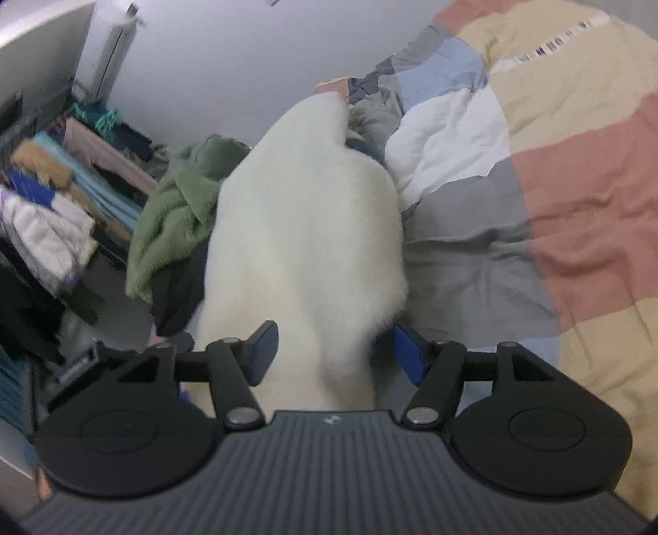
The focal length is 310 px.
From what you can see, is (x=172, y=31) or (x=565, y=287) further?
(x=172, y=31)

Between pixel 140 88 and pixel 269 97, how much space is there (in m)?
1.093

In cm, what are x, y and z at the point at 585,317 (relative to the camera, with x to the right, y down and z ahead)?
(13.7, 3.3, 12.4)

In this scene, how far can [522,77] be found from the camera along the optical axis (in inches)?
10.87

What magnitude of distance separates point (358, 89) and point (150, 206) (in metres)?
0.648

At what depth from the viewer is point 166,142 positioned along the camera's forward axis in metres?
2.062

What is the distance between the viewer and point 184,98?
176.5 cm

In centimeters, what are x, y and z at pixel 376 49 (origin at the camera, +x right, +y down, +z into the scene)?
(22.6, -114.6, 138.9)

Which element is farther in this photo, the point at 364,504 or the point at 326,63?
the point at 326,63

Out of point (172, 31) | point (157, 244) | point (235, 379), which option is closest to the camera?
point (235, 379)

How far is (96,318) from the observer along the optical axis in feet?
4.923

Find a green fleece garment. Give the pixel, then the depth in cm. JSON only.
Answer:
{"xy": [177, 205], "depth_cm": 72.2}

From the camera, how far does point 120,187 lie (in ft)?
5.073

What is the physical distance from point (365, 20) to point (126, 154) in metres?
1.630

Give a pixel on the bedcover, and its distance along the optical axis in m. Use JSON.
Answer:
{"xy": [576, 214], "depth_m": 0.159}

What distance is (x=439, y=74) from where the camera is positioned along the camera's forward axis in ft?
1.417

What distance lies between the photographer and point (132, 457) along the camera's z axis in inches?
1.44

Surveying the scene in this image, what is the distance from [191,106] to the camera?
5.950 feet

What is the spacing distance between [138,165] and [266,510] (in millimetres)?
2075
